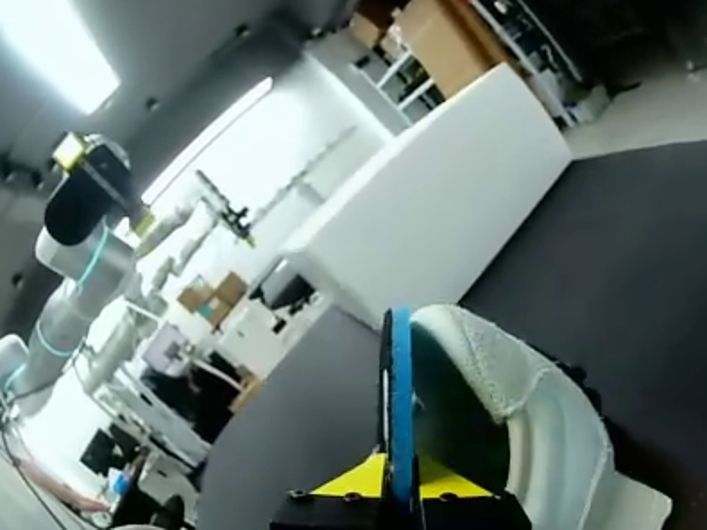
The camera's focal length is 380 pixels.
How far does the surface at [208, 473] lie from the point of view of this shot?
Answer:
56cm
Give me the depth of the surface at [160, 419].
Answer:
180cm
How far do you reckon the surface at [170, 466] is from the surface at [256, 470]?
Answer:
230cm
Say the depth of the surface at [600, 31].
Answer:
286cm
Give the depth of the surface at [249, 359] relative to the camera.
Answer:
364cm
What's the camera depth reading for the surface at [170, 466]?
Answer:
210cm
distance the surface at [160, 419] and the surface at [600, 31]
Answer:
509cm
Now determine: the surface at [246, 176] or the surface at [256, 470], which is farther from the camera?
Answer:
The surface at [246, 176]
